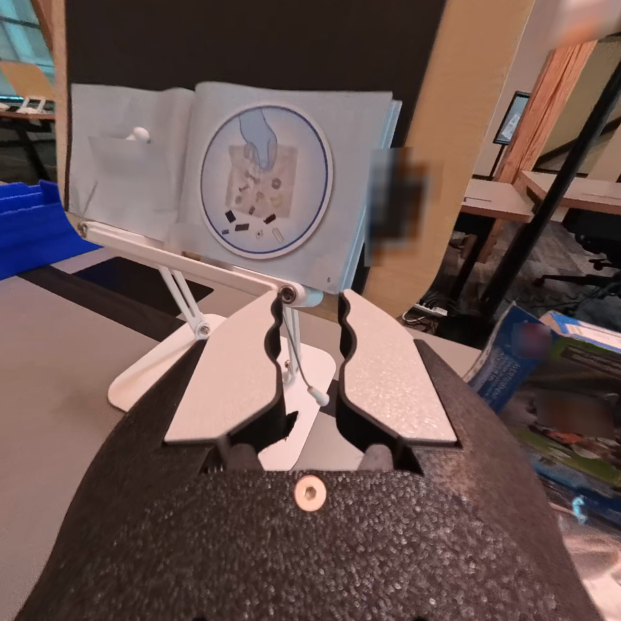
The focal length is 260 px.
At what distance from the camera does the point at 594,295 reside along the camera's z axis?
1668mm

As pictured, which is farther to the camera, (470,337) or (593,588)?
(470,337)

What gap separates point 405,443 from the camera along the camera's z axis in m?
0.062

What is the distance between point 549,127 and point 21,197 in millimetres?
2606

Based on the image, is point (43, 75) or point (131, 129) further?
point (43, 75)

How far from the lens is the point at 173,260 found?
0.181 m

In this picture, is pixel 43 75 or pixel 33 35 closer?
pixel 43 75

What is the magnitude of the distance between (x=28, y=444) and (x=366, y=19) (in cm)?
41.1

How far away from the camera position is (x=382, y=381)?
0.254ft

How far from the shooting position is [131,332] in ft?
1.193

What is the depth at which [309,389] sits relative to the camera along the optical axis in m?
0.239

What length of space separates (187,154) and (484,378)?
0.300 metres

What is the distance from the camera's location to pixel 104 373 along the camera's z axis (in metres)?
0.308

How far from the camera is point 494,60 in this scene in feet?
0.393

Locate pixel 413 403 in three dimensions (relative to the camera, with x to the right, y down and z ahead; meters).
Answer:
(0.028, 0.025, 0.071)

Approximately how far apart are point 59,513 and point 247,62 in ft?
1.140

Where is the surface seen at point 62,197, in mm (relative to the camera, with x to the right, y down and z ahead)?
(-230, -105, 242)

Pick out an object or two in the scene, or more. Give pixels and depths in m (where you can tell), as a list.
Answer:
- blue bin (30, 228): 0.448 m
- grey table (50, 353): 0.327 m
- loose page-holder wire (317, 398)
- Lego box (571, 386)
